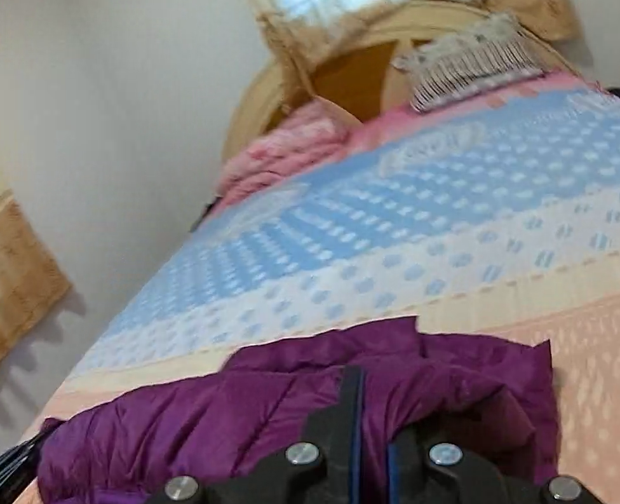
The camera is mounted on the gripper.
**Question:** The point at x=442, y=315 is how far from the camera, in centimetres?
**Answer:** 40.8cm

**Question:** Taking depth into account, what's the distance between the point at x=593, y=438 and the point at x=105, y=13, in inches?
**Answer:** 113.7in

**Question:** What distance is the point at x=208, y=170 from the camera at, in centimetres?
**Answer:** 227.8cm

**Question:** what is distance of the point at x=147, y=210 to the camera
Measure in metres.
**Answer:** 2.360m

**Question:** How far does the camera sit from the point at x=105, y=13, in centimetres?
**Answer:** 193.2cm

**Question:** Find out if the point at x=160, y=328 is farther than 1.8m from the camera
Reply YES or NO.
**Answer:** NO

